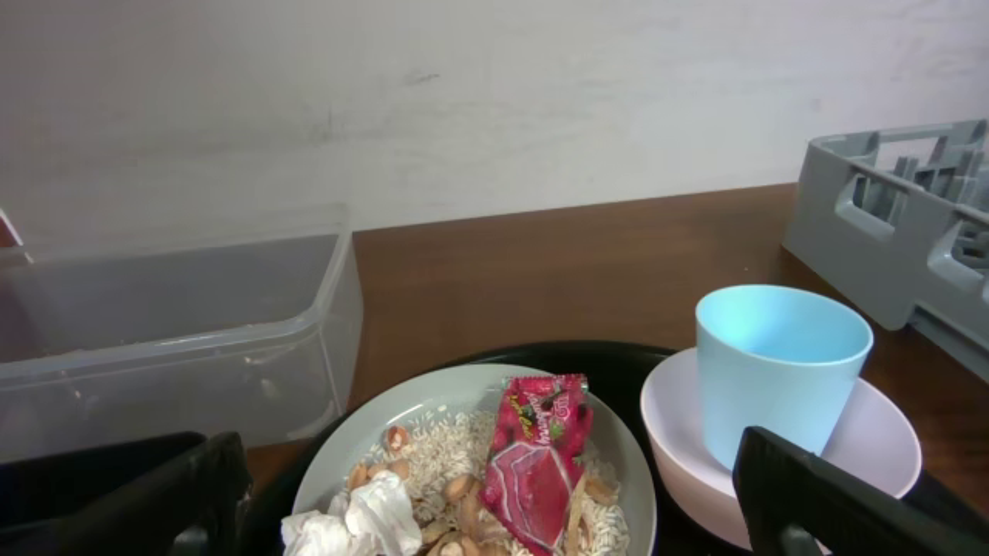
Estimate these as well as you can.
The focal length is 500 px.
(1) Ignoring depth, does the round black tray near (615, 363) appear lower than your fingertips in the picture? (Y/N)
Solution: N.
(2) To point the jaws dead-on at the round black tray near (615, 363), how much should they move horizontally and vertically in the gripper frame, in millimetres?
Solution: In the gripper's own frame, pointing the fingers straight at the round black tray near (615, 363) calls for a shift of 84 millimetres to the right and 135 millimetres down.
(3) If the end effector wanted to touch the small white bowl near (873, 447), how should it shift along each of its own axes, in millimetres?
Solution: It's 185 millimetres to the right, 108 millimetres down and 111 millimetres forward in the gripper's frame.
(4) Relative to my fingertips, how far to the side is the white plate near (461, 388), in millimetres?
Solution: 23 millimetres to the left.
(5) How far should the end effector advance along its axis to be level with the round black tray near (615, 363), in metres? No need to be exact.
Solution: I'd say 0.22 metres.
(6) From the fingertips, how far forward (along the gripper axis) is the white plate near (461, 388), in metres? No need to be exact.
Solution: Close to 0.20 metres.
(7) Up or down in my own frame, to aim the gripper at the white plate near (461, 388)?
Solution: In the gripper frame, pointing straight at the white plate near (461, 388) requires the gripper to move down.
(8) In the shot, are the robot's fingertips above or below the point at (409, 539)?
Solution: In the shot, the robot's fingertips are above the point at (409, 539).
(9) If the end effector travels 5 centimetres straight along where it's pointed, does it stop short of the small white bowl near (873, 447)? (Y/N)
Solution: Y.
